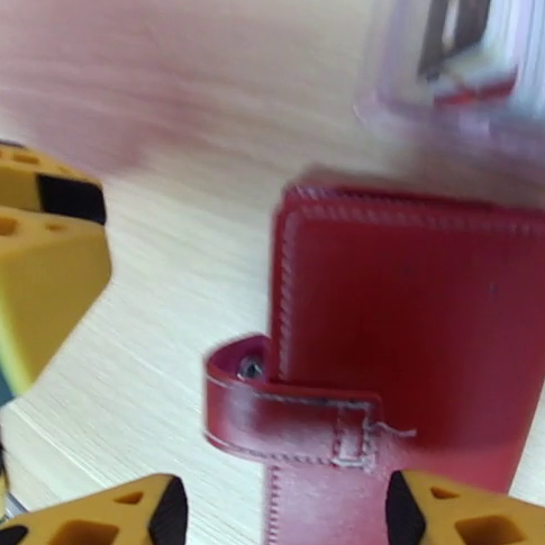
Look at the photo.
> What is the separation between the fingertips and the small dark red leather-like wallet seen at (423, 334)?
4.4 cm
